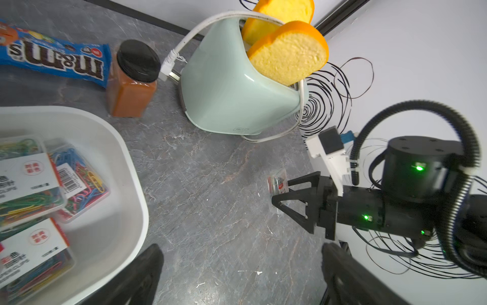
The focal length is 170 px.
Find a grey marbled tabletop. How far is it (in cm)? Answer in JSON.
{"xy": [210, 185], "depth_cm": 33.1}
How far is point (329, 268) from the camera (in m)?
0.087
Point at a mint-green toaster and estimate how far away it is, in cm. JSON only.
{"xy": [231, 87], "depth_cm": 25.0}
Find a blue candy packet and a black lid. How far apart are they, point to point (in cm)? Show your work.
Blue candy packet: at (52, 55), depth: about 20.6 cm
Black lid: at (138, 59), depth: about 19.0 cm
Difference across the image: about 11.5 cm
Depth difference = 20.6 - 19.0 = 1.6 cm
Distance = sqrt(difference across the image^2 + depth difference^2) = sqrt(11.5^2 + 1.6^2) = 11.6 cm
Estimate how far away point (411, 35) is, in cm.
47.8
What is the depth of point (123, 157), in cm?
19.1
